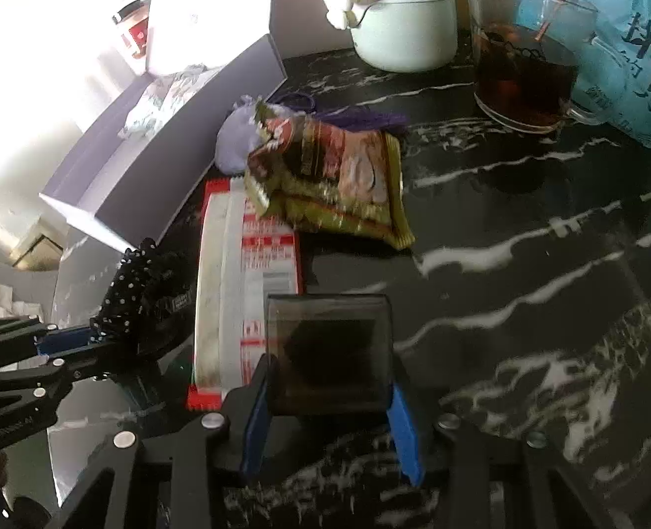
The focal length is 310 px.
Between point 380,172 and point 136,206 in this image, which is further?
point 136,206

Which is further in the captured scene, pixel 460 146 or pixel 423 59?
pixel 423 59

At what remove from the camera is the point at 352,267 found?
0.16m

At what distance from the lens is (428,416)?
0.07 m

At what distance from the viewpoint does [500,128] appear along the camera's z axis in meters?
0.18

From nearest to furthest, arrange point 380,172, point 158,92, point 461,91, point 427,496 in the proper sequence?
point 427,496
point 380,172
point 461,91
point 158,92

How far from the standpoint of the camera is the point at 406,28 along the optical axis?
0.595 ft

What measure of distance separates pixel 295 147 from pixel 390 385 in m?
0.11

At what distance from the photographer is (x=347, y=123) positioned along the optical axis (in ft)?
0.58

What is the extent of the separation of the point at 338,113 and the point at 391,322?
0.606 feet

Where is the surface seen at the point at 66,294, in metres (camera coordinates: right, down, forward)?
(-0.258, 0.025, 0.221)

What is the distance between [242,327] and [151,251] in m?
0.09

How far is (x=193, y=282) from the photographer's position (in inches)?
7.01

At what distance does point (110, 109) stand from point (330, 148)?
1.171 feet

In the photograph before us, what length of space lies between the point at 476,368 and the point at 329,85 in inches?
10.15

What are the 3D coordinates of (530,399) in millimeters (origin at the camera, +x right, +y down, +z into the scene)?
(92, 59, 103)

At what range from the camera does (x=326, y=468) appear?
0.11 meters

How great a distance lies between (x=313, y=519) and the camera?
0.332 feet

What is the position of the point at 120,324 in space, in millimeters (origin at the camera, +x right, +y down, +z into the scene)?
(-125, 35, 152)

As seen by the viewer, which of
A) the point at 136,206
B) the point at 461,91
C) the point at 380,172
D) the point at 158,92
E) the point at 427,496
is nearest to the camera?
the point at 427,496

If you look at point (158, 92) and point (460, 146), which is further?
point (158, 92)

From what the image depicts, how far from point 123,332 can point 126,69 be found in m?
0.37

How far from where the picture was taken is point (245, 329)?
0.14 meters
